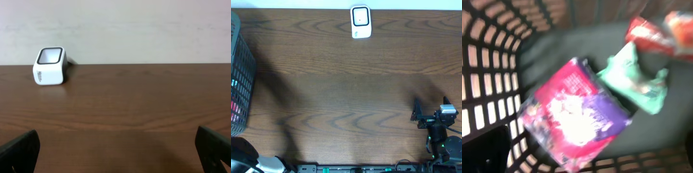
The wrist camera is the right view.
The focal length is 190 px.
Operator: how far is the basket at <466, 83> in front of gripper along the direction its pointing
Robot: 0.095 m
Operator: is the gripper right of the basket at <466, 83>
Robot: Yes
